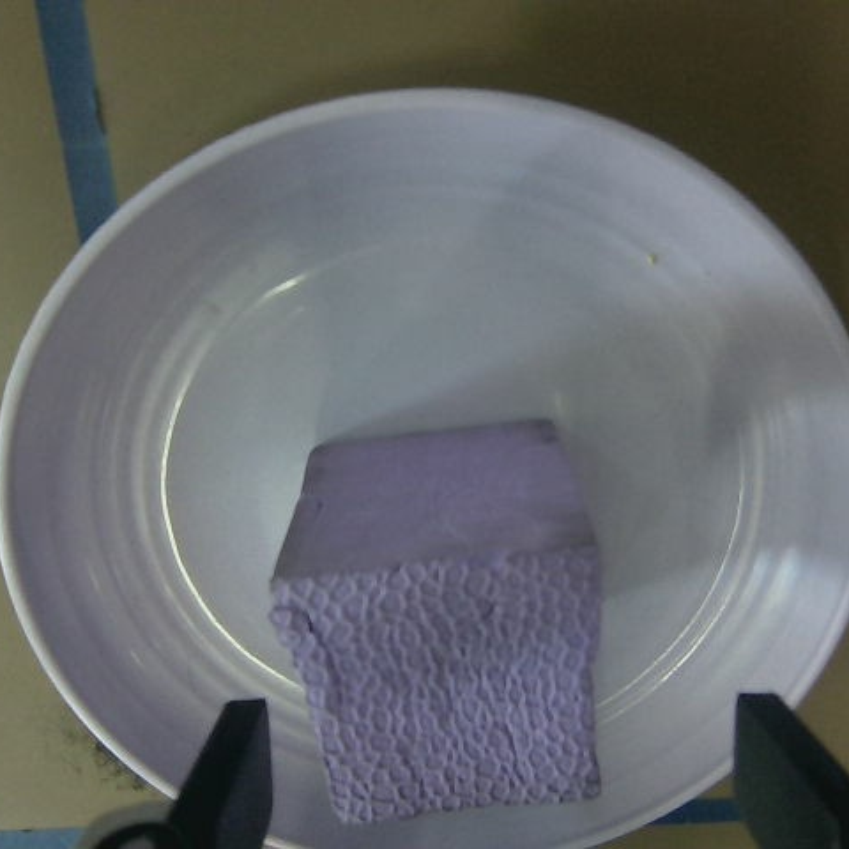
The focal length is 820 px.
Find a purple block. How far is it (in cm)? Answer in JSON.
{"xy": [446, 619], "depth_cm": 14.7}
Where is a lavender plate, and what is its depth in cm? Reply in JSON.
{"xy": [91, 533], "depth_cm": 19.7}
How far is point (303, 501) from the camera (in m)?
0.173
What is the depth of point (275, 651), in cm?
22.2
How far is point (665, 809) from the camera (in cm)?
21.5
